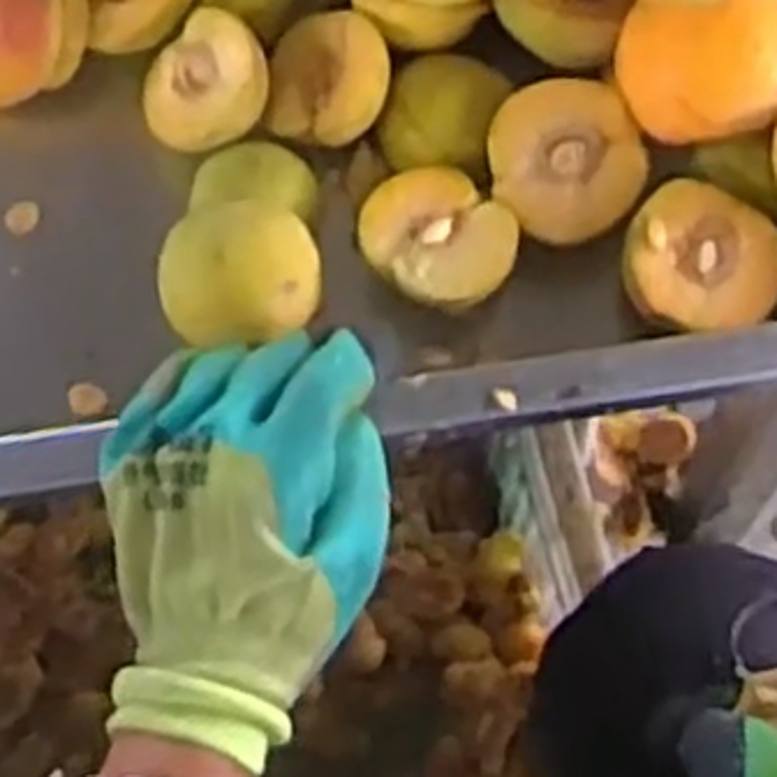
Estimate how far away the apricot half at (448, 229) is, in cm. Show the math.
Edges: (357, 237), (521, 237)
Real size ≈ 6.7 cm
Size in the image = 521 - 357 = 164 px
Focal length ≈ 1540 px
Depth = focal length × real size / size in the image = 1540 × 6.7 / 164 = 62.9 cm
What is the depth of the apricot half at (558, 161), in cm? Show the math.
Edges: (567, 77), (567, 246)
Real size ≈ 7.0 cm
Size in the image = 246 - 77 = 169 px
Depth = focal length × real size / size in the image = 1540 × 7.0 / 169 = 63.8 cm
